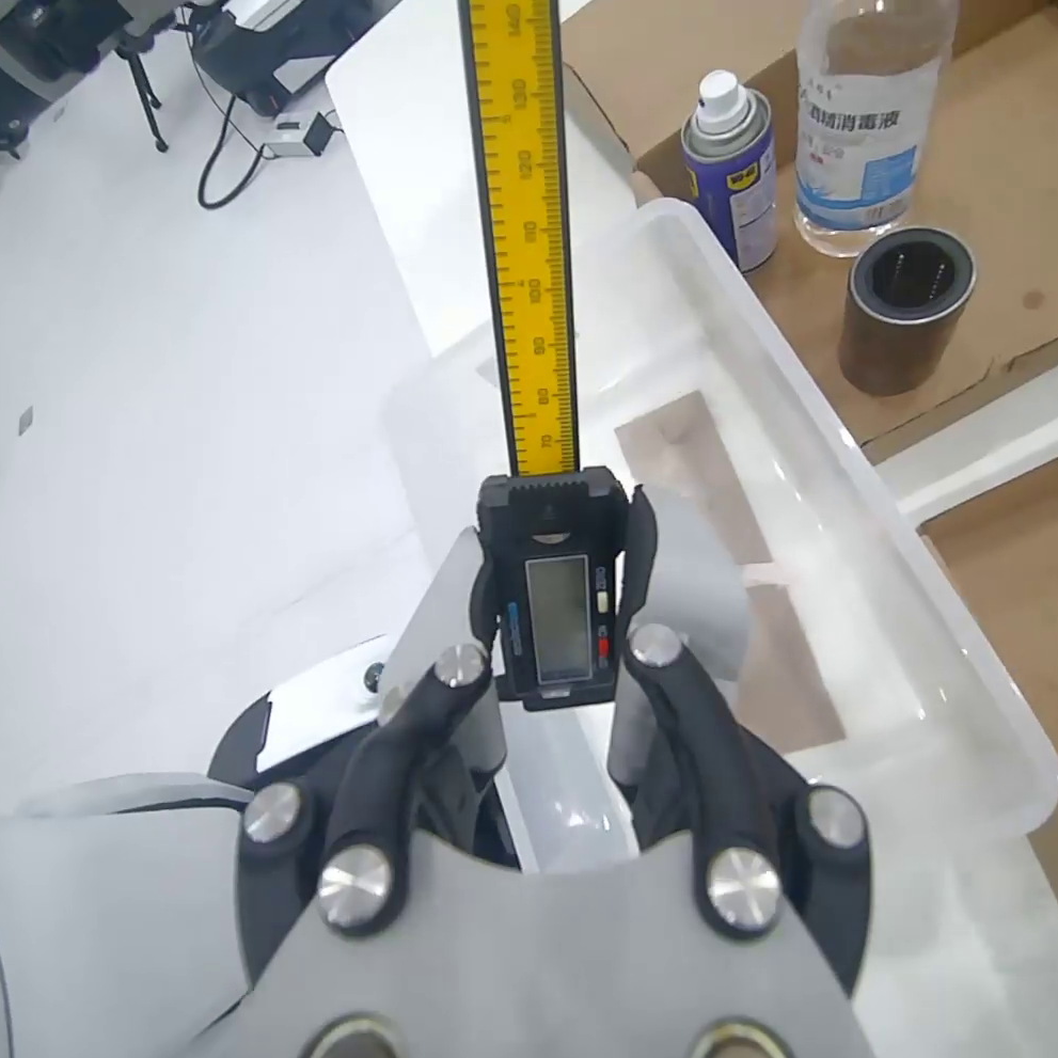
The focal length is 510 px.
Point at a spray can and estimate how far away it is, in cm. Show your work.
Location: (728, 183)
Edge pixels: (690, 173), (775, 169)
Size in the image = √((775 − 690)² + (173 − 169)²) = 85 px
Physical size ≈ 4.3 cm
Distance = focal length × physical size / size in the image = 510 × 4.3 / 85 = 25.8 cm
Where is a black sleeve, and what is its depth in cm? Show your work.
Location: (903, 313)
Edge pixels: (860, 389), (935, 230)
Size in the image = √((935 − 860)² + (389 − 230)²) = 176 px
Physical size ≈ 8.0 cm
Distance = focal length × physical size / size in the image = 510 × 8.0 / 176 = 23.2 cm
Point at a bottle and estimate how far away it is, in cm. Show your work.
Location: (869, 126)
Edge pixels: (798, 127), (929, 128)
Size in the image = √((929 − 798)² + (128 − 127)²) = 131 px
Physical size ≈ 5.7 cm
Distance = focal length × physical size / size in the image = 510 × 5.7 / 131 = 22.2 cm
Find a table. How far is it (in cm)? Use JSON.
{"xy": [196, 375], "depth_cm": 176.7}
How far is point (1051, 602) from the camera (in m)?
0.231
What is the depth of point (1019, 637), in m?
0.234
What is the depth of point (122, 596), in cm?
169.8
